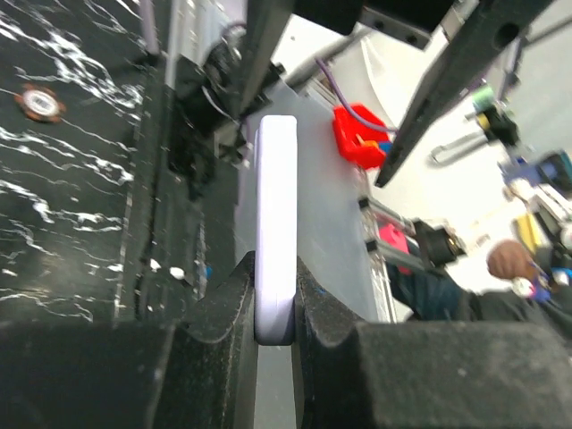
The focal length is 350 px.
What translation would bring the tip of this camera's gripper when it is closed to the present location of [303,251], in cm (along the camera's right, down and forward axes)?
(4.2, 3.9, 44.0)

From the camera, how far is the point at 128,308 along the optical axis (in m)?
0.343

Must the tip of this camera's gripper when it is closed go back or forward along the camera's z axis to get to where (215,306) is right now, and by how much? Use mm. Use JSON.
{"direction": "back", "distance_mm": 62}

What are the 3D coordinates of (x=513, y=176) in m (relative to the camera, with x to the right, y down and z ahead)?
(1.338, -0.233, 1.980)

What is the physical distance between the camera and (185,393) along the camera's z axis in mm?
40

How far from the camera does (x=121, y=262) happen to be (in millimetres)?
349

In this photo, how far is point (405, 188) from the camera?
2354 millimetres

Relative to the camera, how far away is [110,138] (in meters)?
0.386

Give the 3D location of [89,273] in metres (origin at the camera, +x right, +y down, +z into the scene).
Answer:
(-0.176, 0.052, 0.323)

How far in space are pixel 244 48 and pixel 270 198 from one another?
9.7 cm

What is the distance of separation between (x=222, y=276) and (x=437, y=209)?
2051mm

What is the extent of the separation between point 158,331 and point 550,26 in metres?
3.082

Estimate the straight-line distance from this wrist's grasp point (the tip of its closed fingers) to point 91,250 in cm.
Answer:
25.3

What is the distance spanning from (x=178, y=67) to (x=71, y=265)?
32.5 centimetres

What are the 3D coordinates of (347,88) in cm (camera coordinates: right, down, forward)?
(20.9, -39.9, 107.8)

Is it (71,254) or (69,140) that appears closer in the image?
(71,254)

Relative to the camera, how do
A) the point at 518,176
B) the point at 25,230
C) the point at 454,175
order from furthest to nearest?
the point at 454,175, the point at 518,176, the point at 25,230

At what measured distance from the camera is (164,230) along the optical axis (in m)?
0.403

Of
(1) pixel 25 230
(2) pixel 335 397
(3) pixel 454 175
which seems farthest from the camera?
(3) pixel 454 175

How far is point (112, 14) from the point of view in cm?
44.8

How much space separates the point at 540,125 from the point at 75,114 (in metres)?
2.601

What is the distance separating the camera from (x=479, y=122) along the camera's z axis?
212.5cm

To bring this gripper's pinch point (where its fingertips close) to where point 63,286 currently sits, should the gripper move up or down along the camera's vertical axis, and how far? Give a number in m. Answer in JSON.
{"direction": "down", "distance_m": 0.042}

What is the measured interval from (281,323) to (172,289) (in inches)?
12.37

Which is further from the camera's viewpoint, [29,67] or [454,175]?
[454,175]

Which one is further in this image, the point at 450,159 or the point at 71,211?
the point at 450,159

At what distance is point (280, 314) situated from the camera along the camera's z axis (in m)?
0.098
